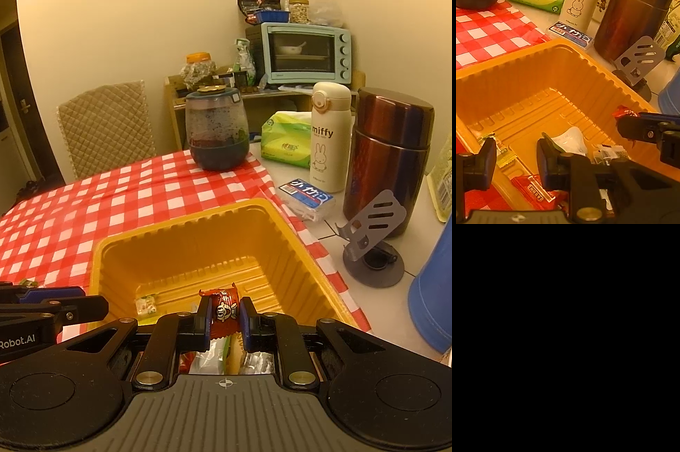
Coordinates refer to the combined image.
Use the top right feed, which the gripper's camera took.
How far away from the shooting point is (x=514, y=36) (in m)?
0.417

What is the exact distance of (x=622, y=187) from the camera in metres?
0.084

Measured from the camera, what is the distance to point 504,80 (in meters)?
0.278

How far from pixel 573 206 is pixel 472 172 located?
4.7cm

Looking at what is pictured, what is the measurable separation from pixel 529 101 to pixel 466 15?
24.1 cm

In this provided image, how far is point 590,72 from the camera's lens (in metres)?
0.328

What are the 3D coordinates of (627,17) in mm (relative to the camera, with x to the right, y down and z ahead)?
(114, -165, 414)

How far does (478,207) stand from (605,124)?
0.637 ft

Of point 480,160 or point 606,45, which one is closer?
point 480,160

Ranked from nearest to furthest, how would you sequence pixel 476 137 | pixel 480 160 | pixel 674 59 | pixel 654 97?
pixel 480 160
pixel 476 137
pixel 654 97
pixel 674 59

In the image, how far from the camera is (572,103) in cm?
35.2

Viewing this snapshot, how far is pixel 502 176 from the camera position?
17.8 centimetres

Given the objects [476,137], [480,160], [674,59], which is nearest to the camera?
[480,160]

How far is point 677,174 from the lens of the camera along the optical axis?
270 millimetres

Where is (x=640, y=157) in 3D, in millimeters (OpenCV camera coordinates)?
(97, 62, 314)

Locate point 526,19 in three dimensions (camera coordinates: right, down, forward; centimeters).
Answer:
(-8.1, -18.5, 46.4)

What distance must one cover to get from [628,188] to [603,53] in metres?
0.422

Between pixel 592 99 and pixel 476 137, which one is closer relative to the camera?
pixel 476 137

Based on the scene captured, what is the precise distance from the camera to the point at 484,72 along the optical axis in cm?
24.7

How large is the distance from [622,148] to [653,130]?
13.5 centimetres

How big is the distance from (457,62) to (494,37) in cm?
9.6

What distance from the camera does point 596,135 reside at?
328 millimetres

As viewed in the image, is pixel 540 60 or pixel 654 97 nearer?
pixel 540 60
